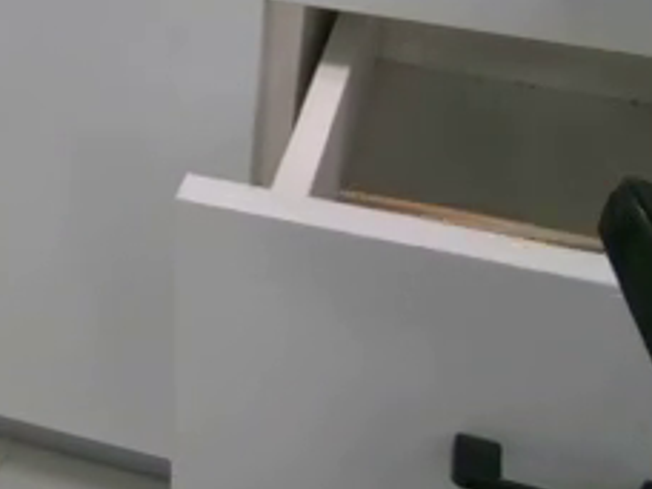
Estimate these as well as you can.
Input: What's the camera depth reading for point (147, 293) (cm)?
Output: 65.3
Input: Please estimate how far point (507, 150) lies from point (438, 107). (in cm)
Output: 6.1
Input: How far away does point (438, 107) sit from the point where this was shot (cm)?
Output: 73.3
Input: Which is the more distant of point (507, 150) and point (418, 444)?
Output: point (507, 150)
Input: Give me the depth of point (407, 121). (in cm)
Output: 72.1
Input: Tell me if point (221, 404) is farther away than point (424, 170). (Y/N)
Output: N
